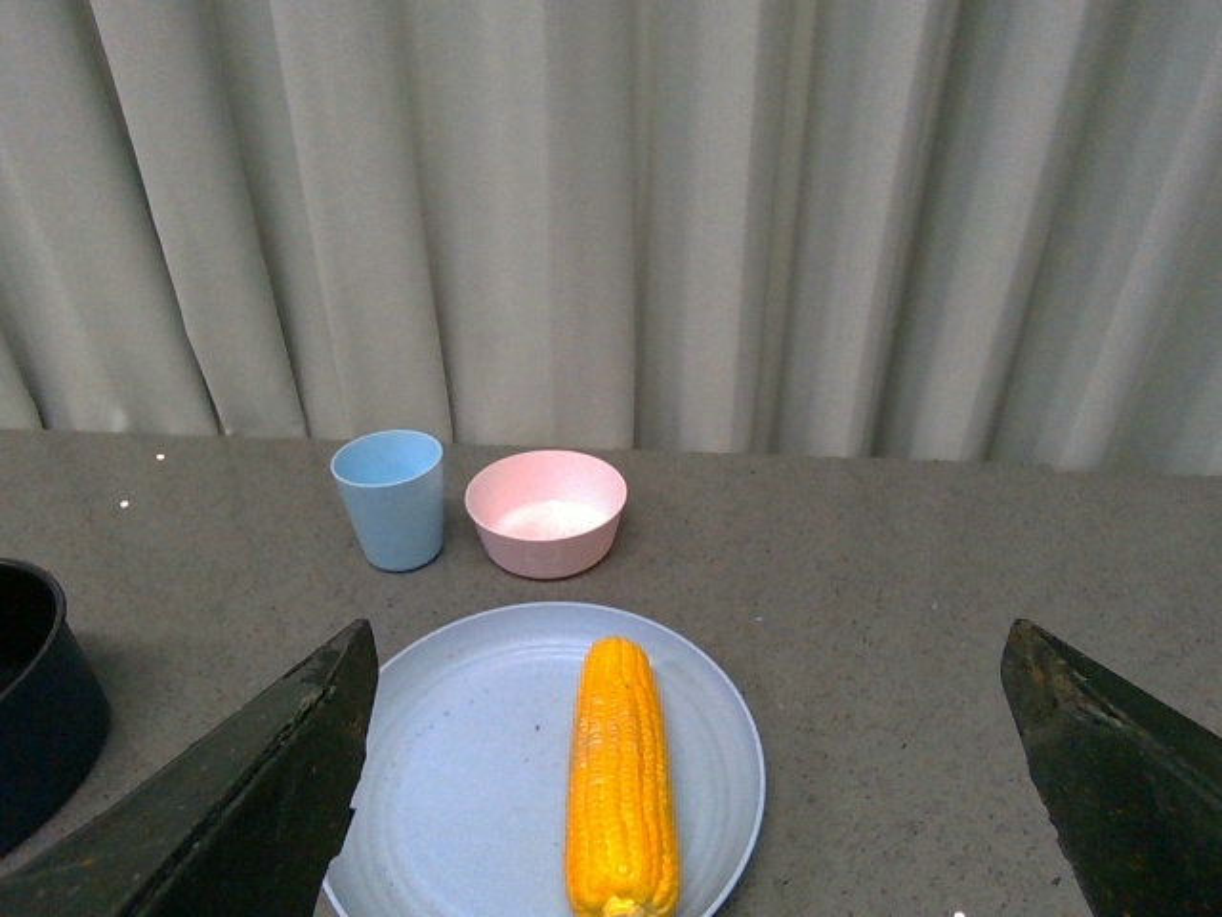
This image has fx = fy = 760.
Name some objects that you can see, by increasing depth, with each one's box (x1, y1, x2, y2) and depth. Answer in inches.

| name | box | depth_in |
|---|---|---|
| yellow corn cob | [565, 636, 680, 917] | 12.5 |
| black cylindrical container | [0, 560, 109, 854] | 15.1 |
| white plate | [325, 602, 766, 917] | 15.4 |
| light blue cup | [330, 430, 443, 571] | 22.4 |
| gray curtain | [0, 0, 1222, 474] | 23.8 |
| pink bowl | [466, 451, 626, 579] | 24.0 |

